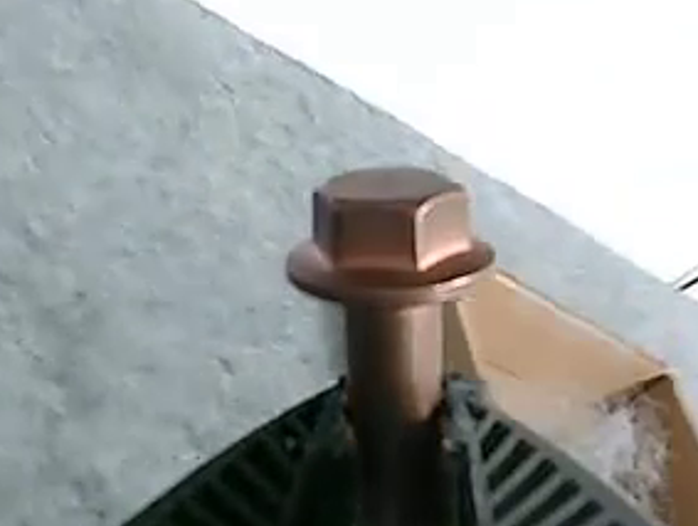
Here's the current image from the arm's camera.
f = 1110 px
Tell me how far into the scene the spot at pixel x=353, y=295 sits, measured from the camera.
12 cm.
How far back is the spot at pixel x=548, y=50 relative to the bolt at x=390, y=265, as seen by the camera?
47 cm.
Give me the depth of the spot at pixel x=349, y=448.
13 cm.
I need to know: is the spot at pixel x=679, y=470 over 34 cm from the camera? (Y/N)
Y.
how far away is the spot at pixel x=16, y=332 from the camera in this shot
31 cm.
Which of these is closer to the viewer: the spot at pixel x=198, y=18 or the spot at pixel x=85, y=307?
The spot at pixel x=85, y=307.
